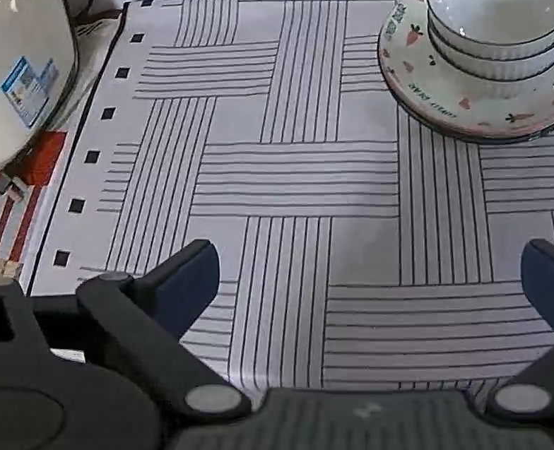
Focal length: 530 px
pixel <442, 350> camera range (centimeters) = 37.4
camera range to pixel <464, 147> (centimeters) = 44.7
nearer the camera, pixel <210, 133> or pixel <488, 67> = pixel <488, 67>
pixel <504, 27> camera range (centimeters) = 36.2
